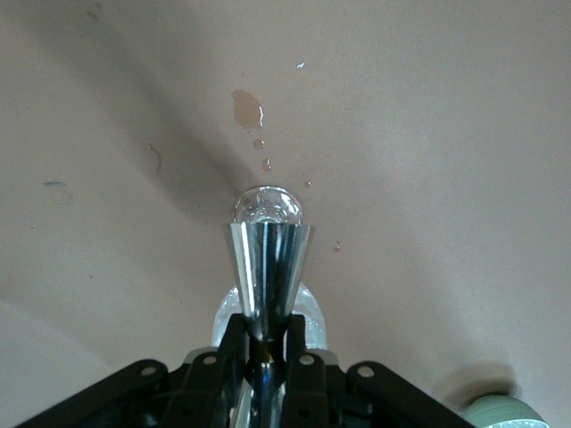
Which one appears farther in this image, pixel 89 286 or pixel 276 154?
pixel 89 286

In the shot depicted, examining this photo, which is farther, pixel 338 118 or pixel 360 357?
pixel 360 357

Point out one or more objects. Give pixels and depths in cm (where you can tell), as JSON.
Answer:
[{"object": "silver hourglass measuring cup", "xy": [266, 267], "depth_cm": 14.0}, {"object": "glass", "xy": [268, 205]}]

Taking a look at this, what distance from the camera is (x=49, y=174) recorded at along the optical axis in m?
0.310

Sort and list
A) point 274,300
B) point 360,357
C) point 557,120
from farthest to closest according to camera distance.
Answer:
point 360,357, point 557,120, point 274,300

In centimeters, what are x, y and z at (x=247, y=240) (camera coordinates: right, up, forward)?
(-1.6, -0.9, 14.0)

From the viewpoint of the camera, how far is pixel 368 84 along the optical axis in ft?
0.915

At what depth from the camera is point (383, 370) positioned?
111 mm

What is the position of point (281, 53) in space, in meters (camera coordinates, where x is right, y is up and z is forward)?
(-0.005, 0.126, 0.263)

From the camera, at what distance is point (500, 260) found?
40.2 cm

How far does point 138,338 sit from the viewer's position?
1.483 ft

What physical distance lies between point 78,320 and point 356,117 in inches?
15.91

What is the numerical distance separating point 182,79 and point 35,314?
0.348 metres

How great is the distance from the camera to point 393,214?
1.167 feet

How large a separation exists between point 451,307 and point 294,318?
1.201 feet

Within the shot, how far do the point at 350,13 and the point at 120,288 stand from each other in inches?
14.29

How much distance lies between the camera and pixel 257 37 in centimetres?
25.6

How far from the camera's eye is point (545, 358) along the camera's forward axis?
530 millimetres
